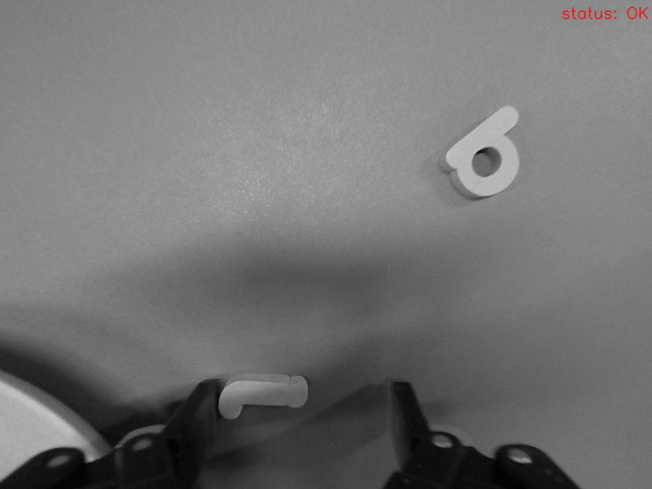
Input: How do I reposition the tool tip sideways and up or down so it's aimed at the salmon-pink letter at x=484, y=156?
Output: 3 inches right, 4 inches up
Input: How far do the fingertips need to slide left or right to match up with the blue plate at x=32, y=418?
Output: 4 inches left
